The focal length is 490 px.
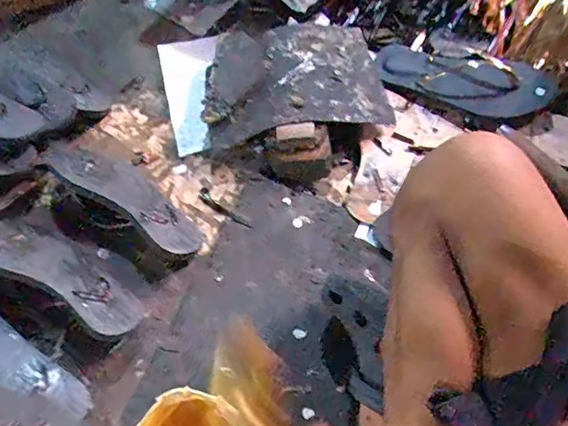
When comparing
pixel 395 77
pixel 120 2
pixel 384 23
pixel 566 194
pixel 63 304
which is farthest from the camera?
pixel 120 2

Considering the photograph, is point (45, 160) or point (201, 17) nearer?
point (45, 160)

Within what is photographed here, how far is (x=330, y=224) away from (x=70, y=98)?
42.0cm

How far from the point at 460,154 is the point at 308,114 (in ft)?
0.884

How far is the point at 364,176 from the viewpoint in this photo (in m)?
0.665

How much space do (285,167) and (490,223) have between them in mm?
306

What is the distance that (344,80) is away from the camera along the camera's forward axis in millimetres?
696

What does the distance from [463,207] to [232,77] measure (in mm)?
399

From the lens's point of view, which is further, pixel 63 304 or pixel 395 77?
pixel 395 77

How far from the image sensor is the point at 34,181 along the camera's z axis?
647mm

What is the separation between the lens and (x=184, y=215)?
64.5 centimetres

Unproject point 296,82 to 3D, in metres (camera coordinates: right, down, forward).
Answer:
(0.018, -0.179, 0.672)

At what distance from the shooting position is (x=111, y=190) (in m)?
0.621

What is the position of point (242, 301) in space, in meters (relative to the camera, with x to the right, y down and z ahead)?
(-0.050, 0.106, 0.588)

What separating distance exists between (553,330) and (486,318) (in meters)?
0.050

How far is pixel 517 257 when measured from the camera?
1.324ft

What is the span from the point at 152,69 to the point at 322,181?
0.348 metres

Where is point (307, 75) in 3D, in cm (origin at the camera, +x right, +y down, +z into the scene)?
(3.2, -19.2, 68.1)

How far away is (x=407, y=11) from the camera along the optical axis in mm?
800

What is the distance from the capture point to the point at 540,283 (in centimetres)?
39.8

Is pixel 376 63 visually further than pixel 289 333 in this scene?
Yes

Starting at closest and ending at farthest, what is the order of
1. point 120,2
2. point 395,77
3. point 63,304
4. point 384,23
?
point 63,304
point 395,77
point 384,23
point 120,2

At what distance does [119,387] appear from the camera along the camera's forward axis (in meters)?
0.552
